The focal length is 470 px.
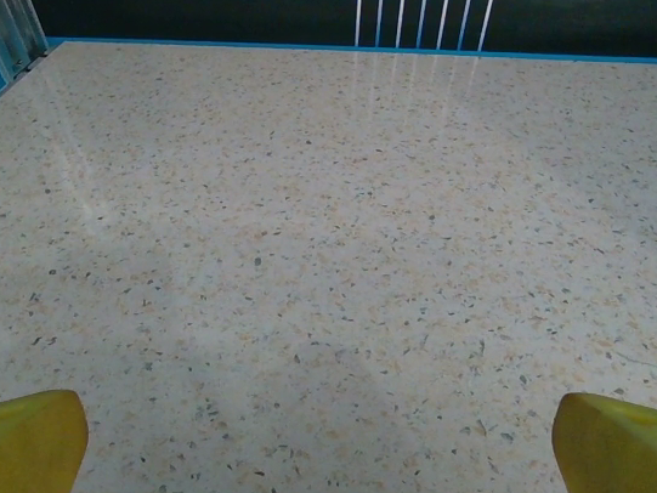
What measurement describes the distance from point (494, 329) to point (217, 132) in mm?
210

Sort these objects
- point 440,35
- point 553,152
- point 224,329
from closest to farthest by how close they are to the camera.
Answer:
point 224,329 < point 553,152 < point 440,35

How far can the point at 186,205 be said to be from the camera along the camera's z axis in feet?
0.845

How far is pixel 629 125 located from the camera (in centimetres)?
32.3

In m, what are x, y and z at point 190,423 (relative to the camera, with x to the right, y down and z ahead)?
(-0.051, 0.065, 0.172)

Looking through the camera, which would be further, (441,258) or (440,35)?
(440,35)

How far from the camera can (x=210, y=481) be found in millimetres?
158

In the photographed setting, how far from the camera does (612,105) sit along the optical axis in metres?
0.343

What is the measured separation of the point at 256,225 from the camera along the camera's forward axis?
0.813ft

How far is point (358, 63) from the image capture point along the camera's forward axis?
15.12 inches

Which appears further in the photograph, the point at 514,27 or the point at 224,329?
the point at 514,27

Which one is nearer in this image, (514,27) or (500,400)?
(500,400)

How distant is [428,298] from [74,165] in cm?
22.4

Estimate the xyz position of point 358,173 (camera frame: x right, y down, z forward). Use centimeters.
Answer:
(1.8, -4.3, 28.1)

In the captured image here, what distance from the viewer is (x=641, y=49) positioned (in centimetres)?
42.7

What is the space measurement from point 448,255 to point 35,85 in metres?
0.336

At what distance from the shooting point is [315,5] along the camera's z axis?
0.415m

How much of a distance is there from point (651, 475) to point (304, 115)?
11.47 inches

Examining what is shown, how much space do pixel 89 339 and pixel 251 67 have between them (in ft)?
0.857

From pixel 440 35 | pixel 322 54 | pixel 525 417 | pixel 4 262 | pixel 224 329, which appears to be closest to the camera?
pixel 525 417

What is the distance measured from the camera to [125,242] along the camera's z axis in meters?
0.237

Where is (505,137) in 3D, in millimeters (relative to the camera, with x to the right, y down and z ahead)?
(115, -71, 310)

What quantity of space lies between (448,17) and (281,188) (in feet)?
0.844
